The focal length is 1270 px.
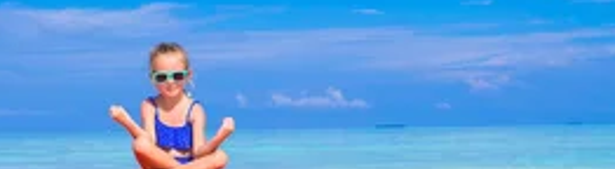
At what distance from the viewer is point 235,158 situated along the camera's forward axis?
58.0 feet

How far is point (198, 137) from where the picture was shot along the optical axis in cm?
632

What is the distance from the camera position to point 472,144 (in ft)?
83.1

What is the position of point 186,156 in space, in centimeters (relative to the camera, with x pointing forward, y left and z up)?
(639, 60, -36)

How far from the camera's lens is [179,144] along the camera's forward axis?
20.9 feet

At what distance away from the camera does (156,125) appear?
6.38 m

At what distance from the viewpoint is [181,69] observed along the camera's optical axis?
6.26 m

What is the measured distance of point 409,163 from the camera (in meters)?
14.7

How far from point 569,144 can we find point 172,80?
1852 cm

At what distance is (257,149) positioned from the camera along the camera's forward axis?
23.8m

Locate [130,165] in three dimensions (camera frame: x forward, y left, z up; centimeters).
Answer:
(1475, 204, -93)

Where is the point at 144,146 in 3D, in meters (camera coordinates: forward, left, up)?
(6.10, 0.78, -0.30)

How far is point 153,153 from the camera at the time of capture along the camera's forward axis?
6148 millimetres

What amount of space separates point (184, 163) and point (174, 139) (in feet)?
0.42
